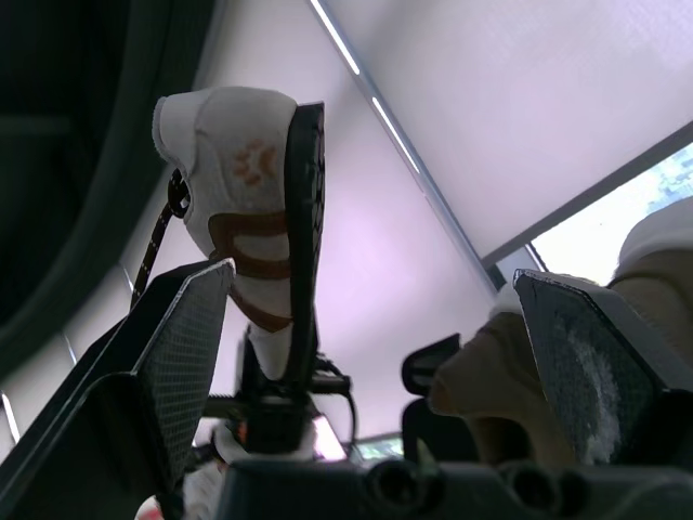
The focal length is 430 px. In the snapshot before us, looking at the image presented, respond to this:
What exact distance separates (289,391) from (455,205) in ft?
3.224

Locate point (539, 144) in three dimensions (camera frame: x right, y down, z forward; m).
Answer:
(0.461, -0.266, 0.982)

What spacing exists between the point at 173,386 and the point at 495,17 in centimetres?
114.0

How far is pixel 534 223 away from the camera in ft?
3.400

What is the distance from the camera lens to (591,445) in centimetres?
7.3

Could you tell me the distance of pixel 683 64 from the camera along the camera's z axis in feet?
2.598

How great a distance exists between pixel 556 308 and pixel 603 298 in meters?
0.011

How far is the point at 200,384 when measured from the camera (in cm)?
8.6

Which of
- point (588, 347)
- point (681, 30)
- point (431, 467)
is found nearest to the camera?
point (431, 467)

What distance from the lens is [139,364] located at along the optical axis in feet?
0.205

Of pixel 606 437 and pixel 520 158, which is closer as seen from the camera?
pixel 606 437

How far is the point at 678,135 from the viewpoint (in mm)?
837

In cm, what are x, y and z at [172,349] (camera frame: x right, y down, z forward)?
(-2.9, 1.6, 7.2)

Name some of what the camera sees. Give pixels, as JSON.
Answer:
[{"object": "small shoe", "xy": [244, 174]}]

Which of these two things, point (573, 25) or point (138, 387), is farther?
point (573, 25)

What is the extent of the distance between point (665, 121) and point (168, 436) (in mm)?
1061

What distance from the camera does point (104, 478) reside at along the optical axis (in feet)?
0.205

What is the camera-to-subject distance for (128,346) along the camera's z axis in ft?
0.216
